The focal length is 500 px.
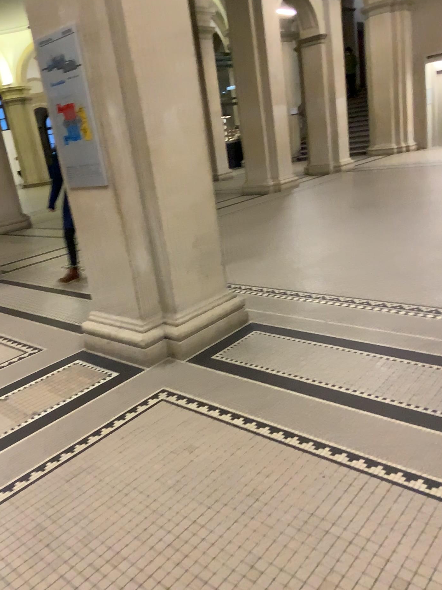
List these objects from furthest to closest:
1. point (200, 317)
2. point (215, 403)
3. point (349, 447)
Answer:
1. point (200, 317)
2. point (215, 403)
3. point (349, 447)

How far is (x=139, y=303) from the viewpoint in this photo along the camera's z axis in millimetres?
3375

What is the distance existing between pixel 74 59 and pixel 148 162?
72 cm

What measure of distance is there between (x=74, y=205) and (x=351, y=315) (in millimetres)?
2094

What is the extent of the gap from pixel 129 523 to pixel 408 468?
44.4 inches

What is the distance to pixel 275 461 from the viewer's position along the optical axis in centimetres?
220

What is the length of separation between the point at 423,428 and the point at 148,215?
1.98 meters

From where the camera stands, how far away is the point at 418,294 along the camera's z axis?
3.85 metres

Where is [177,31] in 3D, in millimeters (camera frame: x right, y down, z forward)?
(-271, -1635, 3097)

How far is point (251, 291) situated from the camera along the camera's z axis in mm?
4438

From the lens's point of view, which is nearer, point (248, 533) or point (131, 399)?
point (248, 533)

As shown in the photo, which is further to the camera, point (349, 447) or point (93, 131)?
point (93, 131)

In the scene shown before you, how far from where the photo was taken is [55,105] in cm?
315

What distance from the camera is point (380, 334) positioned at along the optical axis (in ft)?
10.8

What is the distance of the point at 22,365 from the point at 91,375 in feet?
2.20

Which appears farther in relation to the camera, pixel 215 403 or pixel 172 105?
pixel 172 105

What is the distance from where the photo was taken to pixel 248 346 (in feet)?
11.1

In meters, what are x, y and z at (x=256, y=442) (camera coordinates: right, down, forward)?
(0.16, 0.68, 2.36)

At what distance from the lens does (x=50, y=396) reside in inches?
122

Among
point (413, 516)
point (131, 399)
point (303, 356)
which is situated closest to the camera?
point (413, 516)

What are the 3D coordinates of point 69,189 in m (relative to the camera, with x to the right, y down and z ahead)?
(-1.00, -0.70, 3.31)

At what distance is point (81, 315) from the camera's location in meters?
4.59

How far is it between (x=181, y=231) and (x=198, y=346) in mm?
782
